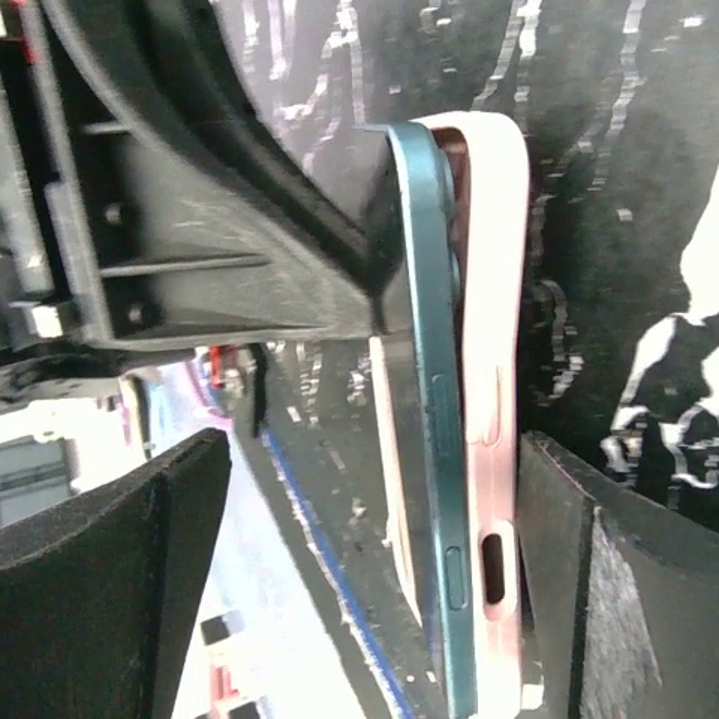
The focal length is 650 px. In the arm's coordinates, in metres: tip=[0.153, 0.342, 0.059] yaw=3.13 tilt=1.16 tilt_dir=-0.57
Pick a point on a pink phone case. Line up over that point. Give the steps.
Pink phone case: at (477, 135)
Going straight down, the gripper lands at: (513, 407)
Error right in the image ≈ 0.012 m (measured parallel to the ground, though from here the point appears left of the landing spot)
Error up in the image ≈ 0.066 m
Image right, in the arm's axes = (cos(yaw), sin(yaw)) = (cos(3.13), sin(3.13)) = (-1.000, 0.012)
Image up, in the arm's axes = (-sin(yaw), cos(yaw)) = (-0.012, -1.000)
Move = error right * image right + error up * image up = 0.012 * (-1.000, 0.012) + 0.066 * (-0.012, -1.000) = (-0.013, -0.066) m
Target = tip + move = (0.153, 0.342) + (-0.013, -0.066) = (0.140, 0.276) m
Length of the move = sqrt((-0.013)^2 + (-0.066)^2) = 0.067 m
Lined up before moving (within 0.02 m)? 0.067 >= 0.02, so no
